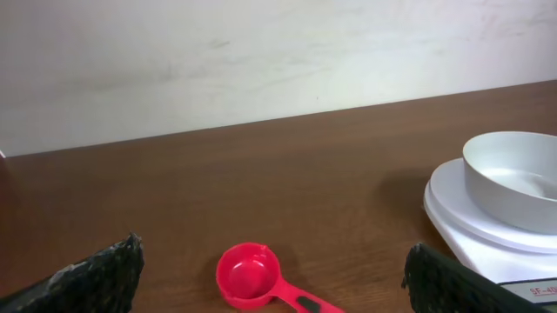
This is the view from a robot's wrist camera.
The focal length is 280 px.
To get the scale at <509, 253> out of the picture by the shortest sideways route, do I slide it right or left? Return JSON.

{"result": "right"}

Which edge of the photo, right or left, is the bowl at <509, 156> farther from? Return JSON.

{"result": "left"}

